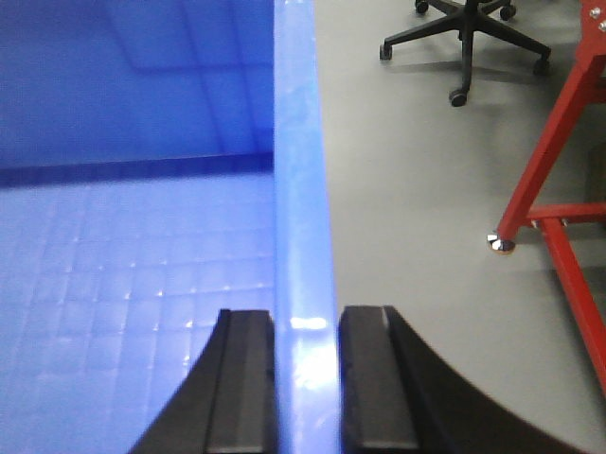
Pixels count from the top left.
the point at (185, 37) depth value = 24.5 centimeters.
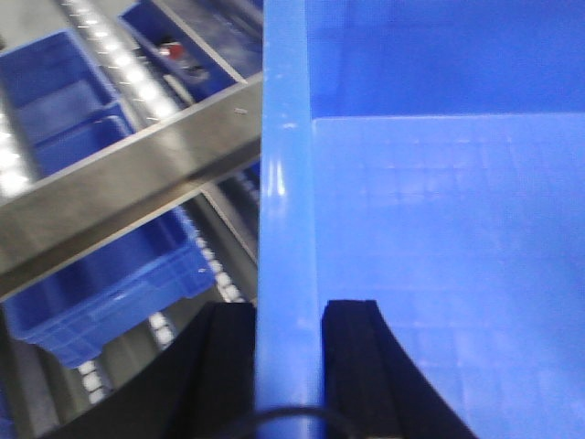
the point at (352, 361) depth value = 9.2 centimeters.
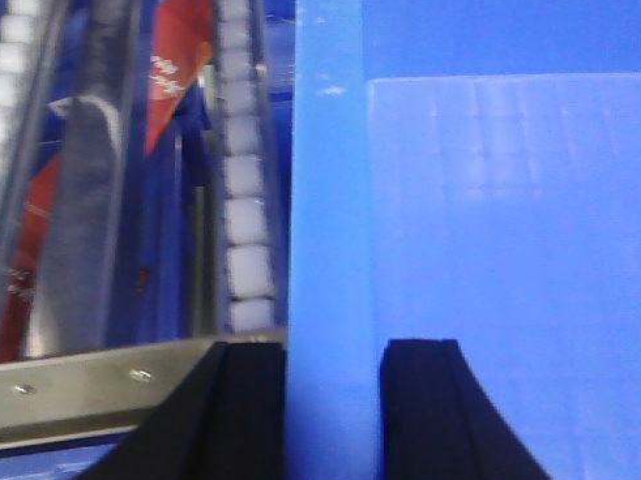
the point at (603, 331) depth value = 27.5 centimeters.
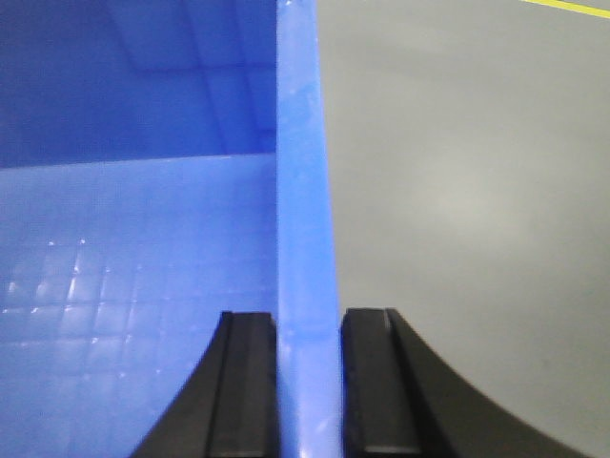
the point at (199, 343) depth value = 28.3 centimeters.
